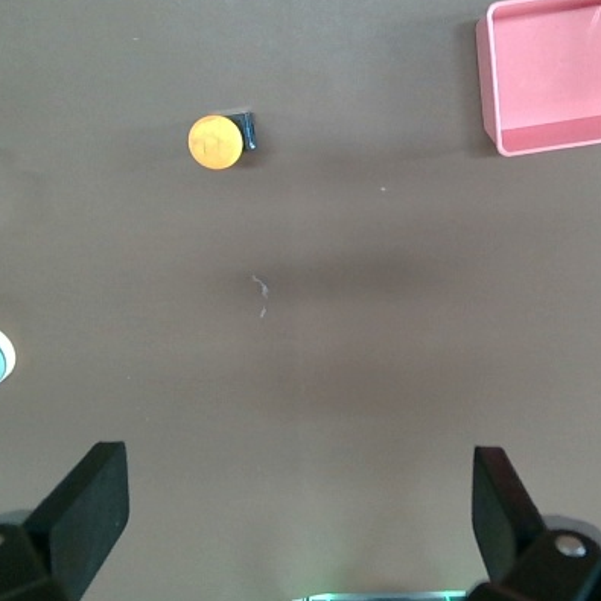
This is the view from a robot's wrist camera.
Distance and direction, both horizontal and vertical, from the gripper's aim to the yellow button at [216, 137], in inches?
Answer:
The move is 3.1 in left and 4.2 in up.
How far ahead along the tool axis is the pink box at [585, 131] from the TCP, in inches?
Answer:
12.6 in more.
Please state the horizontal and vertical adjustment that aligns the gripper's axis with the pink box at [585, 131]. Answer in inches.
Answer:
Aligning the claw with the pink box at [585, 131] in the gripper's frame takes 8.1 in right and 4.6 in up.
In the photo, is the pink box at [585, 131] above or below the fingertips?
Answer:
The pink box at [585, 131] appears above the fingertips in the photo.
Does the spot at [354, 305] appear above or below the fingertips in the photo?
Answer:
The spot at [354, 305] appears above the fingertips in the photo.
